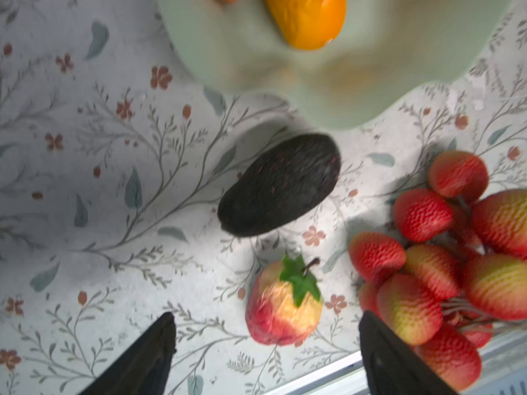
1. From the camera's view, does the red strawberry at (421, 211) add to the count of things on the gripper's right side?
yes
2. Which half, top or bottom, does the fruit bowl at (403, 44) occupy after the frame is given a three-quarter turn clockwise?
top
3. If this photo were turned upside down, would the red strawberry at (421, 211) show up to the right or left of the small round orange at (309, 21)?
left
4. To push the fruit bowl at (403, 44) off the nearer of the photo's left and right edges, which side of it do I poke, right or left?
left
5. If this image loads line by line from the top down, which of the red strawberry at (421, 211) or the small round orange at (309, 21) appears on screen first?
the small round orange
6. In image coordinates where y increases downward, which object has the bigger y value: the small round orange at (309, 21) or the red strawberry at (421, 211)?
the red strawberry
